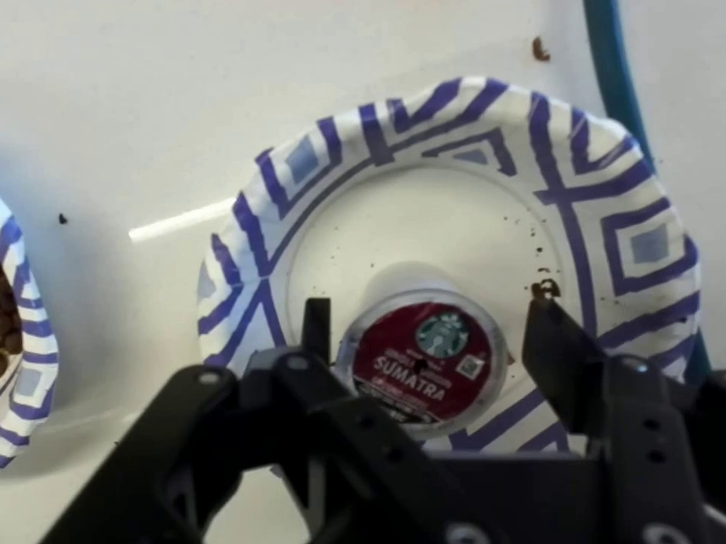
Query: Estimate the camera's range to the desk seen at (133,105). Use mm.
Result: 183
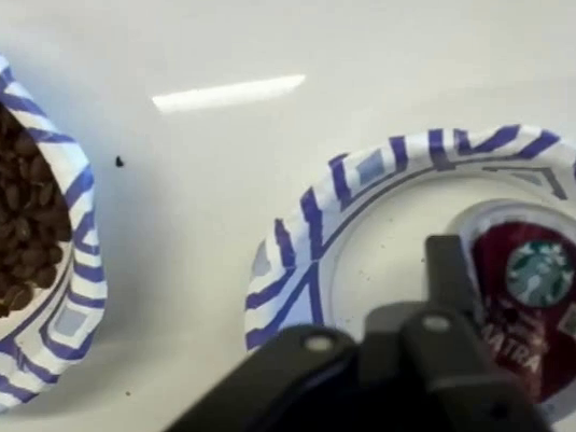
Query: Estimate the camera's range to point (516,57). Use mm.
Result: 253
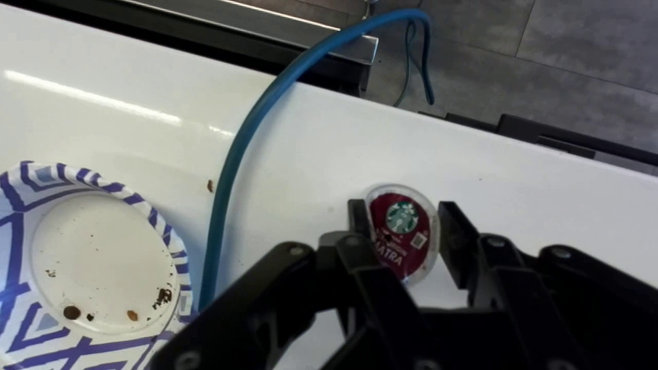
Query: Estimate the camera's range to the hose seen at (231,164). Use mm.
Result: 213
